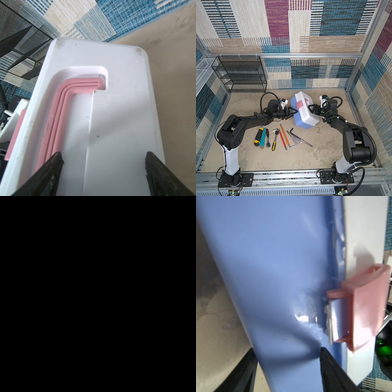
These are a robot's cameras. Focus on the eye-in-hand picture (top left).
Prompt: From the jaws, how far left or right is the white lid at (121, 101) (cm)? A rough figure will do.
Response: right by 2

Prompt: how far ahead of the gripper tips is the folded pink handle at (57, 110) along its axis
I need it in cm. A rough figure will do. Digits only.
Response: 4

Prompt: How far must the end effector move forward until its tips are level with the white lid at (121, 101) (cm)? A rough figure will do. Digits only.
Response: 4

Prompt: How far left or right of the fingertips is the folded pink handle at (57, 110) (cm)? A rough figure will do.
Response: left by 5

